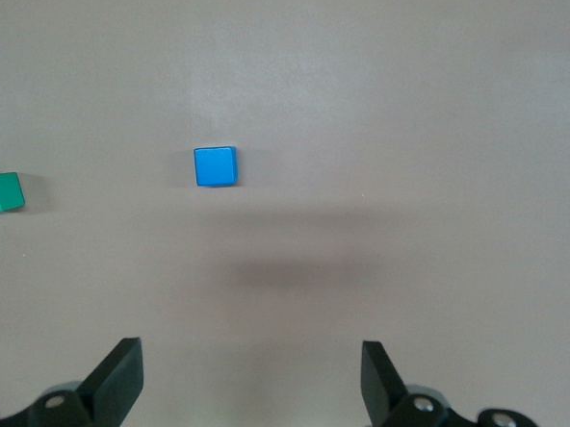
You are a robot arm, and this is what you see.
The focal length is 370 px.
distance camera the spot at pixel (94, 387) 11.4 cm.
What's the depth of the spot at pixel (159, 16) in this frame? 49.5 cm.
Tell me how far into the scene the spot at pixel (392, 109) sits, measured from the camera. 52.3 cm.
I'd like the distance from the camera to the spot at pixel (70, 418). 10.3 cm.
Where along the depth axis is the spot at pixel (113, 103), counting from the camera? 51.5 cm.
